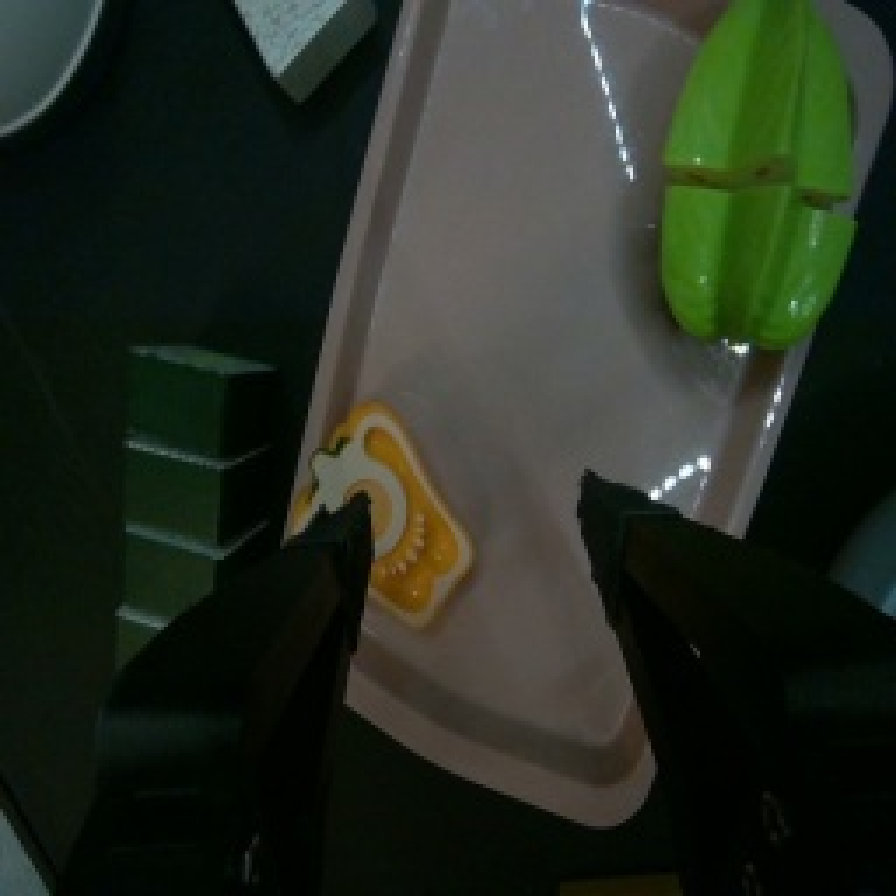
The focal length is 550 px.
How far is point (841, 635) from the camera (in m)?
0.074
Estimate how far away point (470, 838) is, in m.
0.199
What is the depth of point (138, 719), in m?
0.070
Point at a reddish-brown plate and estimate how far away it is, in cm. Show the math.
Position in the image: (530, 316)
Endpoints: (326, 334), (775, 442)
Apparent size = √((775 - 326)² + (442 - 334)²) = 462 px
Real size ≈ 14.5 cm
Distance from the camera = focal length × real size / apparent size = 550 × 14.5 / 462 = 17.3 cm
